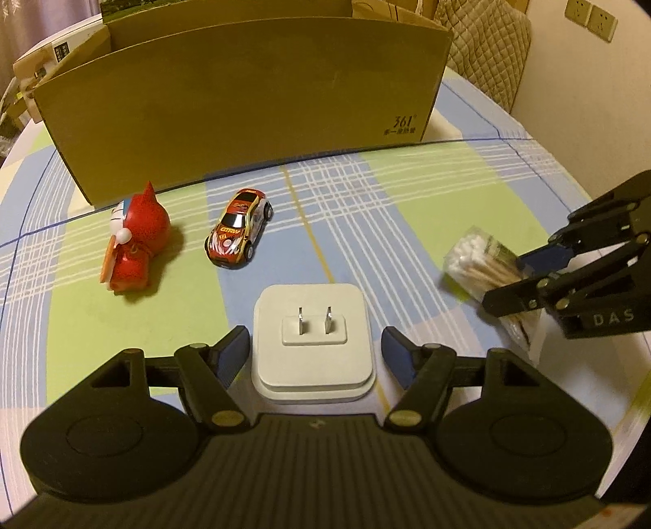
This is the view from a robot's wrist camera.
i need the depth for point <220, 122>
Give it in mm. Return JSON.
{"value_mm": 206}

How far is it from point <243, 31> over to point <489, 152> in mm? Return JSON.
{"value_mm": 297}

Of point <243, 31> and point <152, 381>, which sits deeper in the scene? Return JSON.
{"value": "point <243, 31>"}

